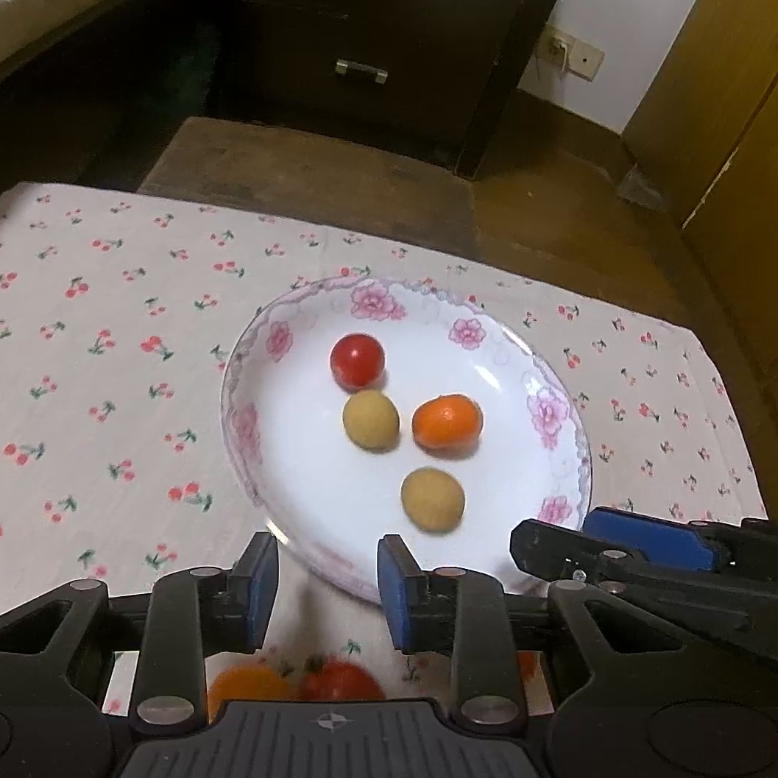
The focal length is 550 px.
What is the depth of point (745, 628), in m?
0.087
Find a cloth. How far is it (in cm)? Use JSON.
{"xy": [28, 436], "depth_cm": 23.2}
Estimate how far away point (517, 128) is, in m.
1.229
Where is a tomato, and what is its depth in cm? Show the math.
Position in the image: (355, 360)
Edge pixels: (331, 369), (383, 352)
Size in the image = √((383 − 331)² + (369 − 352)²) = 55 px
Real size ≈ 2.8 cm
Depth = focal length × real size / size in the image = 550 × 2.8 / 55 = 28.0 cm
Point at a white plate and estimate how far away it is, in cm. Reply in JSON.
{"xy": [330, 500], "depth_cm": 24.9}
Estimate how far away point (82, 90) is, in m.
0.425
